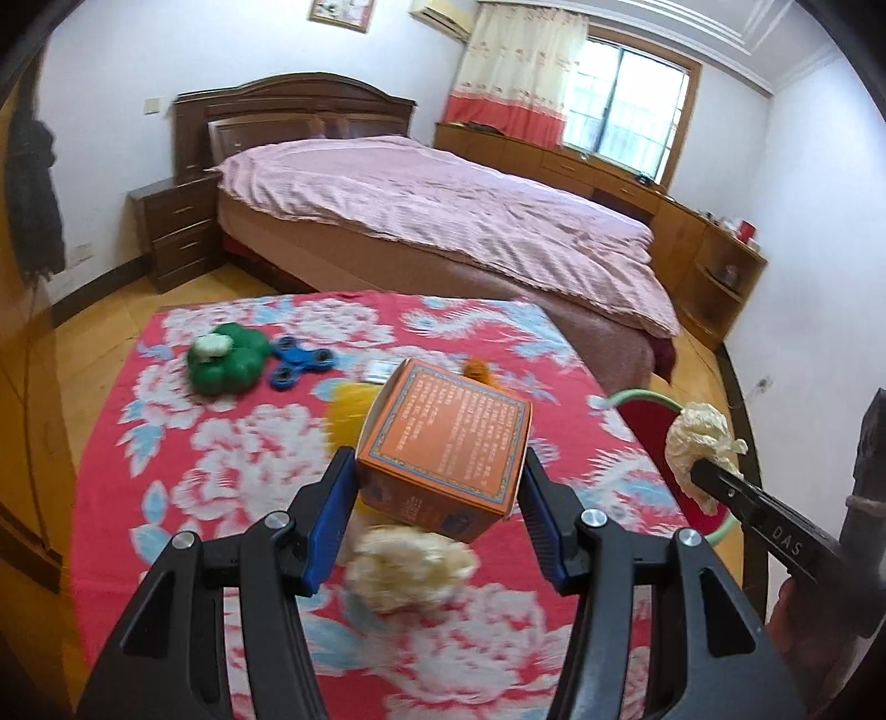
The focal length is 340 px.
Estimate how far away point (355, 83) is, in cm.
178.1
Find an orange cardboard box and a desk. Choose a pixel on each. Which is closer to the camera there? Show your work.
Orange cardboard box: at (443, 438), depth ~ 10.0 cm
Desk: at (166, 443), depth ~ 21.9 cm
Compare the depths: 10.0 < 21.9
Closer to the camera: orange cardboard box
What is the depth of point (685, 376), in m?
1.536
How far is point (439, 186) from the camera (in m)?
1.385
